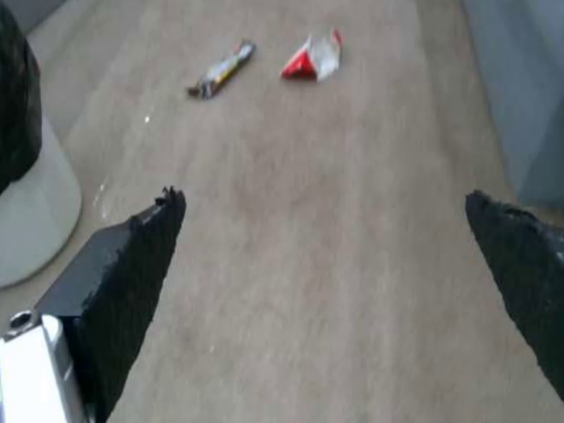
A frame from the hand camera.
The z-distance from the camera to point (372, 14) is 88.8 cm.
Between point (343, 341) and point (202, 224), the greater distance from the camera belongs to point (202, 224).
The camera depth at point (255, 317) is 50.9 cm.
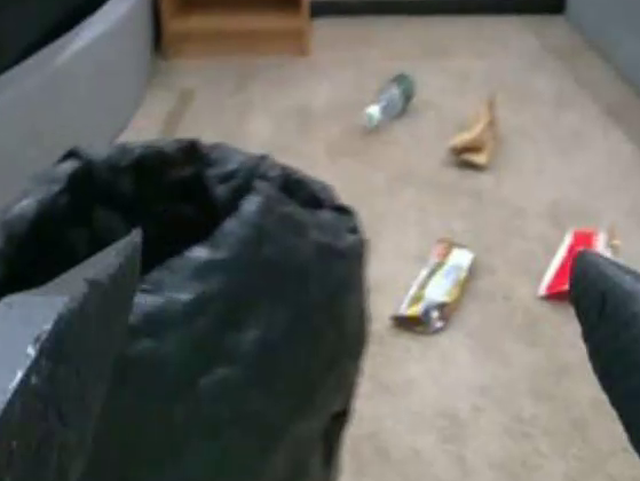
The z-distance from the camera to point (170, 412) is 24.7 cm.
Between point (495, 368) and point (180, 408), the greater distance from the camera belongs to point (495, 368).
The camera depth at point (134, 126) is 123.0 cm.
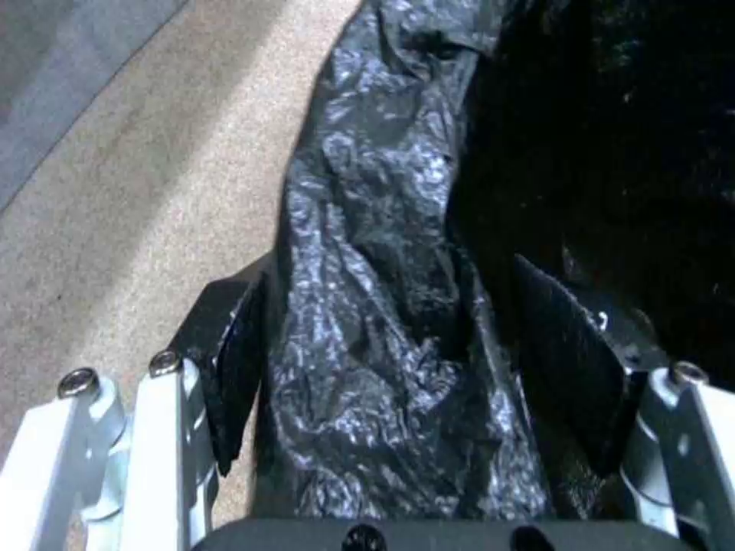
The z-distance from the camera to point (93, 208) is 36.1 cm.
Between point (122, 357) and point (132, 51), the greater distance from the camera belongs to point (132, 51).
The camera depth at point (22, 207) is 35.5 cm.
